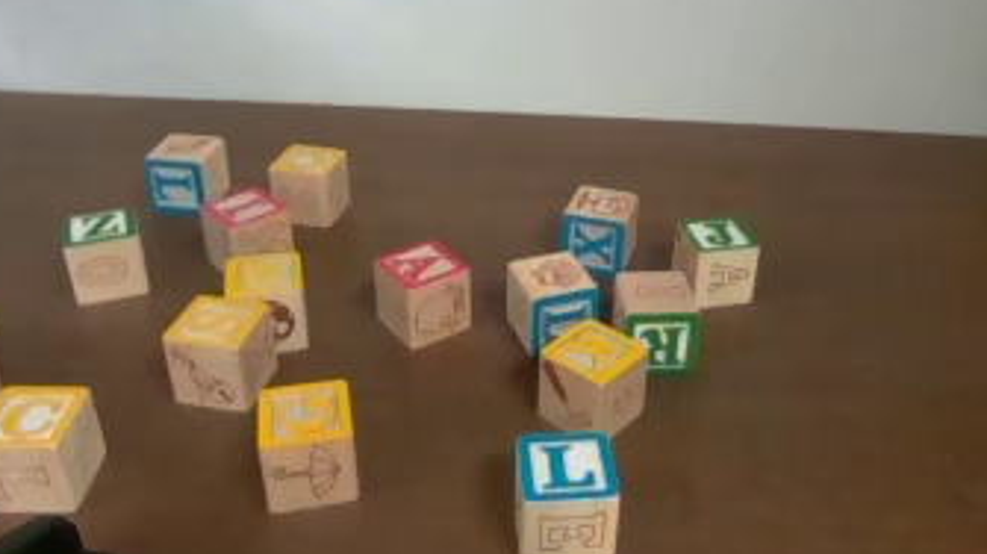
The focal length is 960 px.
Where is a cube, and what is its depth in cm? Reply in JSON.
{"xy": [564, 464], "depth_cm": 30.9}
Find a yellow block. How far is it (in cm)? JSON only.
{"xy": [304, 416], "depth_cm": 32.4}
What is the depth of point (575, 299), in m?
0.399
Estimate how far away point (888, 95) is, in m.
0.629
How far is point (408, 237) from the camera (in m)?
0.496
